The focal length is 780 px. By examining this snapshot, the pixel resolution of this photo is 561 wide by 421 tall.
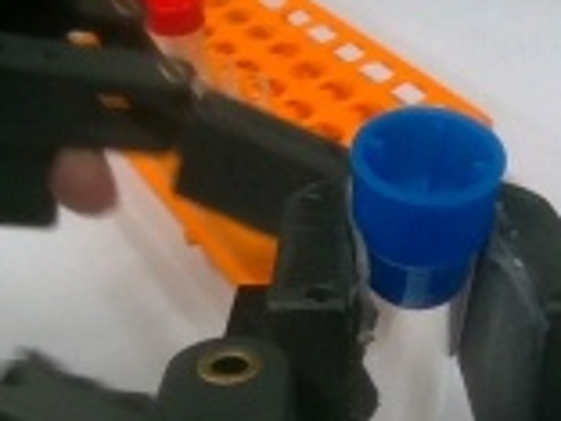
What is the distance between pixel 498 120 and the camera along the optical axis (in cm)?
39.8

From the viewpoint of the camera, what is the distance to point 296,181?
0.520 ft

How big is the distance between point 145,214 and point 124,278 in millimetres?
41

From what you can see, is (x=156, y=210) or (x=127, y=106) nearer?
(x=127, y=106)

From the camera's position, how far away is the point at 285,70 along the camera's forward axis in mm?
369

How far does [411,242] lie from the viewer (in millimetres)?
71

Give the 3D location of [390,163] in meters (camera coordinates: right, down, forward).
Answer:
(0.010, -0.004, 0.072)

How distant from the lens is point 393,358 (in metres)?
0.087

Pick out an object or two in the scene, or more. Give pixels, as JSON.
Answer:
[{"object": "blue cap", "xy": [429, 192]}]

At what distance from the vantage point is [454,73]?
432 mm

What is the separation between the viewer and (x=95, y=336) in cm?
32.6

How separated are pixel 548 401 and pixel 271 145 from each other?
0.305 ft

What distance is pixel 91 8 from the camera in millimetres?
172

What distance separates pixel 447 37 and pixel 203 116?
1.106 feet

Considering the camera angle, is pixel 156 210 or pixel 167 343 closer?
pixel 167 343

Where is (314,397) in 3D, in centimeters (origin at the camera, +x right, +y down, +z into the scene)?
(0.3, 1.8, 7.4)

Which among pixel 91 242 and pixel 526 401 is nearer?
pixel 526 401

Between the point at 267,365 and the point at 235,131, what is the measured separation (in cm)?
9.3
